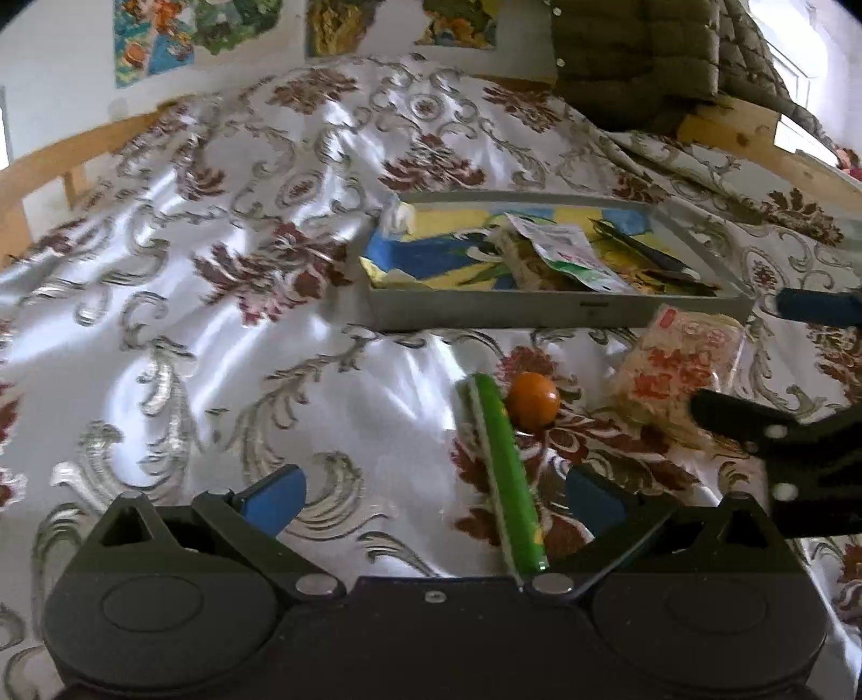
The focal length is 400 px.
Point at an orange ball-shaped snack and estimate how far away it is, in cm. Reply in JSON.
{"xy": [532, 400], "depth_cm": 23.2}
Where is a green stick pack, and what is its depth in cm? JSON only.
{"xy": [501, 469], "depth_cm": 19.2}
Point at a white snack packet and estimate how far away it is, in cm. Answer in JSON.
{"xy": [566, 256], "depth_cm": 31.0}
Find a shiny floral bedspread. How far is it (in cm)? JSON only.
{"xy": [216, 302], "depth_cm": 24.9}
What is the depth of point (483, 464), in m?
0.202
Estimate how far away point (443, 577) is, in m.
0.157
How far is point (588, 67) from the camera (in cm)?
66.2
